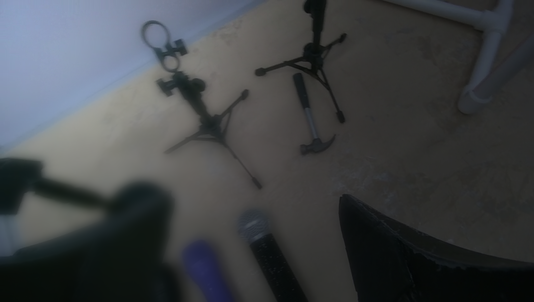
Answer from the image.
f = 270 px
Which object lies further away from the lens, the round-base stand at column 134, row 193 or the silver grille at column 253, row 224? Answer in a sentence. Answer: It's the round-base stand.
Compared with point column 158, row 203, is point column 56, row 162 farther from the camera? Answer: yes
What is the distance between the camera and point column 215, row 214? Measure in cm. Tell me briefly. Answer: Depth: 44.9cm.
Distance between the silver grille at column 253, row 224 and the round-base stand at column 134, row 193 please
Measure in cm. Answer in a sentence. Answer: They're about 22.3cm apart.
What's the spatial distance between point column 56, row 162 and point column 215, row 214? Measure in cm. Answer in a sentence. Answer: I get 34.0cm.
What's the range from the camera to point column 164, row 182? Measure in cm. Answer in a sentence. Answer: I'd estimate 47.8cm.
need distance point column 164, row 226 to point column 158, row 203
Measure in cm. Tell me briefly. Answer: 1.4cm or so.
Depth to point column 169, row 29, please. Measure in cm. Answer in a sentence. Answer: The camera is 56.6cm from point column 169, row 29.
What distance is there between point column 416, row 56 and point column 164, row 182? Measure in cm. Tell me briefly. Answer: Looks like 52.9cm.
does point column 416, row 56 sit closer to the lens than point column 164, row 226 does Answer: no
